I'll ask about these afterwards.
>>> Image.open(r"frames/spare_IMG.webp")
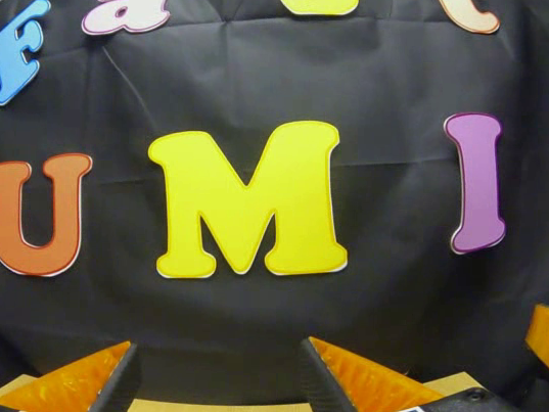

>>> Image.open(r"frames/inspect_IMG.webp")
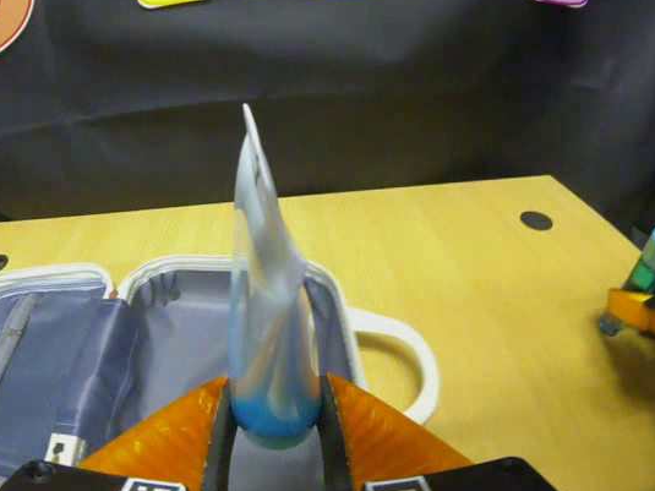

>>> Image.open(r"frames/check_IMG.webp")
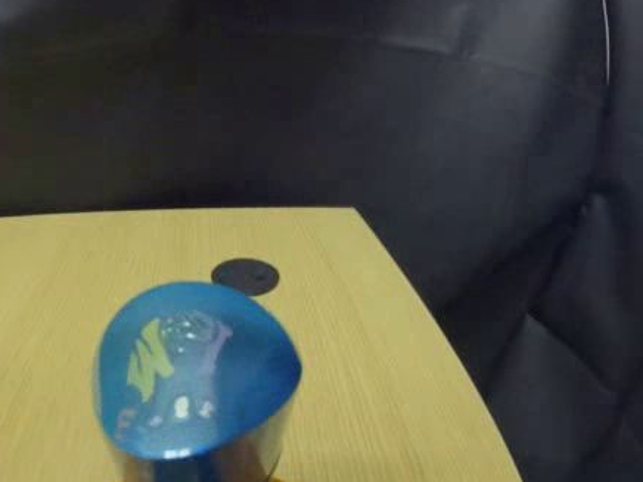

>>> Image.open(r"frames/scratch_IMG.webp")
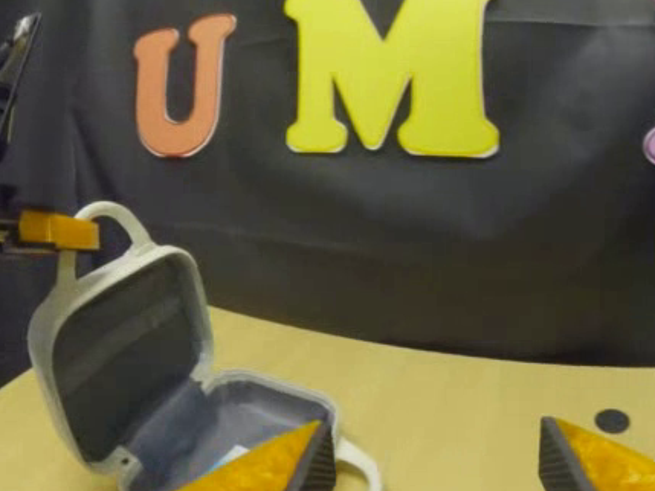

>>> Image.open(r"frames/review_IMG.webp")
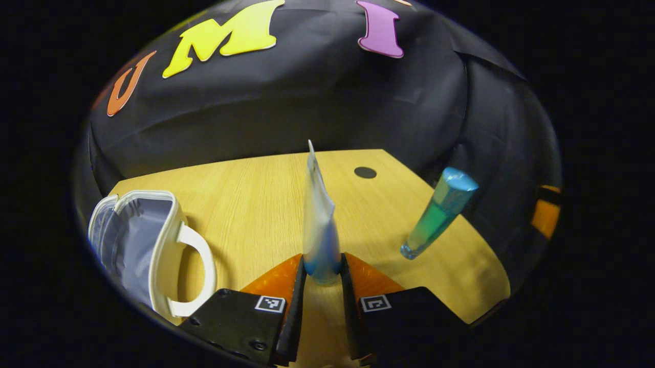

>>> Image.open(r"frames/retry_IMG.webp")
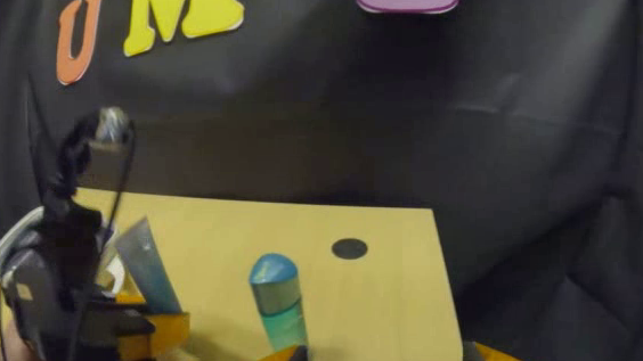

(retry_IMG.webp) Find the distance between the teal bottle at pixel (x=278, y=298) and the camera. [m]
~0.259 m

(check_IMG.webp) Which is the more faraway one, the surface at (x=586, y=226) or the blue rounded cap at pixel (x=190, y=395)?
The surface at (x=586, y=226)

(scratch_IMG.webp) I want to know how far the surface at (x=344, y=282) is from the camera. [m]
~0.843 m

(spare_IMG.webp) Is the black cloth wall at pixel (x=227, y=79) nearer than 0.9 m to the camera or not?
Yes

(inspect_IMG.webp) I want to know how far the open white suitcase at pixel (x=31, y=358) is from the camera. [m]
~0.268 m

